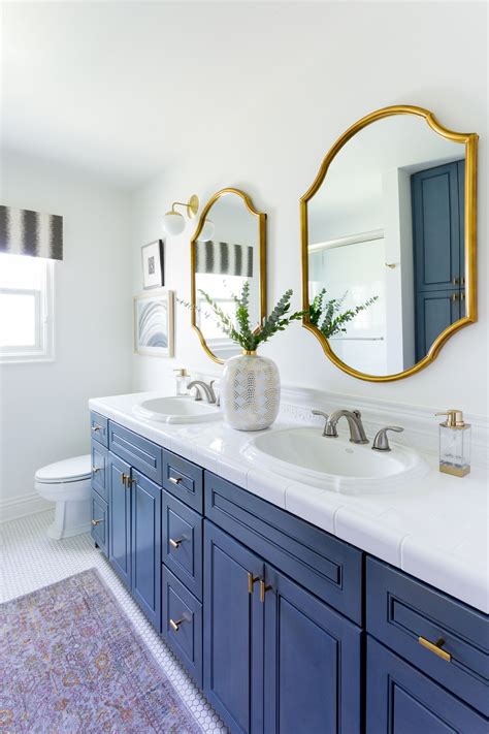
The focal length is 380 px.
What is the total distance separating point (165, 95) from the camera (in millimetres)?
1871

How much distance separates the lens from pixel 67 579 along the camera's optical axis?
2072 millimetres

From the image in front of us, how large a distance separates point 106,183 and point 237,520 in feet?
9.23

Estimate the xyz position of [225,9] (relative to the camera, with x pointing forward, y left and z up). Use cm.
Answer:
(138, 7, 129)

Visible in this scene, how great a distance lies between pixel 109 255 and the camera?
121 inches

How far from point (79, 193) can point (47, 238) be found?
0.46 meters

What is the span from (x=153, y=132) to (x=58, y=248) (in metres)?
1.11

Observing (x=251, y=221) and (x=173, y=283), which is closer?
(x=251, y=221)

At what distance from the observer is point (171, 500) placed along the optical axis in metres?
1.46

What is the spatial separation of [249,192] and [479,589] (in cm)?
186

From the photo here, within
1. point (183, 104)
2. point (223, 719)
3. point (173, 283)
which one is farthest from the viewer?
point (173, 283)

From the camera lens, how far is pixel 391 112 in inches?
51.6

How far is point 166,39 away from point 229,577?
1.98m

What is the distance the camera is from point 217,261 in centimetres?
220

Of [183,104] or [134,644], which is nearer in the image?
[134,644]

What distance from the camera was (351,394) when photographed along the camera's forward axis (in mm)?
1491

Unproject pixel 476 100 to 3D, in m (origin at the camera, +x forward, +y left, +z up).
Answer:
(1.12, -0.68, 0.78)

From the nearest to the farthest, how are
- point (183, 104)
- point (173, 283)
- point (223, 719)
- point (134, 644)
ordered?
point (223, 719)
point (134, 644)
point (183, 104)
point (173, 283)

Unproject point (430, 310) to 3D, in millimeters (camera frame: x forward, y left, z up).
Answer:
(1248, -607, 185)

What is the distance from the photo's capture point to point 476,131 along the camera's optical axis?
3.69 feet

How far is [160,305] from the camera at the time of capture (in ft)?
9.11

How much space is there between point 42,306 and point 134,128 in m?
1.40

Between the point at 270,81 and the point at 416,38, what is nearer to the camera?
the point at 416,38
